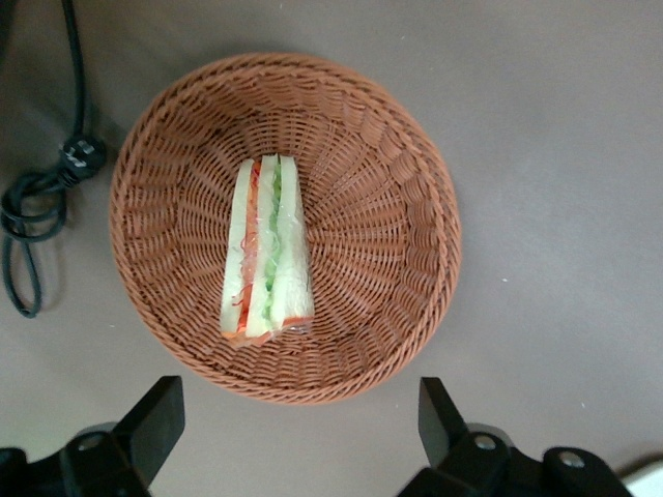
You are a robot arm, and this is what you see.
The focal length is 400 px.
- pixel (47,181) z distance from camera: 385mm.
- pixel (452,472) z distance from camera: 91mm.
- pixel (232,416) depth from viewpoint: 449mm.
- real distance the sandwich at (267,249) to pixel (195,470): 348mm.
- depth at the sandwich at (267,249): 290mm.
